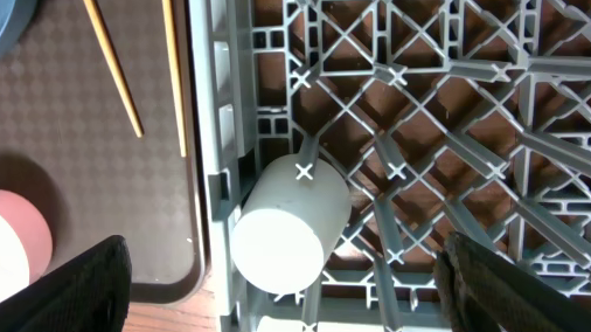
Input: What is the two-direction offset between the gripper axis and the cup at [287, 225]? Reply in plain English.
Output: To center the cup at [287, 225] on the tool axis, the gripper moves 0.005 meters to the right and 0.076 meters down.
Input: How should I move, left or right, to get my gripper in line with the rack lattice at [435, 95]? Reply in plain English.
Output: Measured against the claw, the rack lattice at [435, 95] lies right.
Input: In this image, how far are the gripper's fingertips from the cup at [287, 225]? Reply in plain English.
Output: The gap from the gripper tips to the cup at [287, 225] is around 0.134 meters.
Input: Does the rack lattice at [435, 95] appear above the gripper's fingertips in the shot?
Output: Yes.
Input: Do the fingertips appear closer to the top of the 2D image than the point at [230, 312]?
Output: Yes.
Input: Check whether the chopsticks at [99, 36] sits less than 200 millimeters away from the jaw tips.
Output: No
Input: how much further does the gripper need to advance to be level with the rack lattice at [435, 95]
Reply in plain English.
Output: The along-axis distance from the fingertips to the rack lattice at [435, 95] works out to 0.203 meters.
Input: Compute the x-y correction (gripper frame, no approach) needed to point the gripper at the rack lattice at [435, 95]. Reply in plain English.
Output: The in-plane displacement from the gripper axis to the rack lattice at [435, 95] amounts to 0.119 meters to the right and 0.026 meters down.
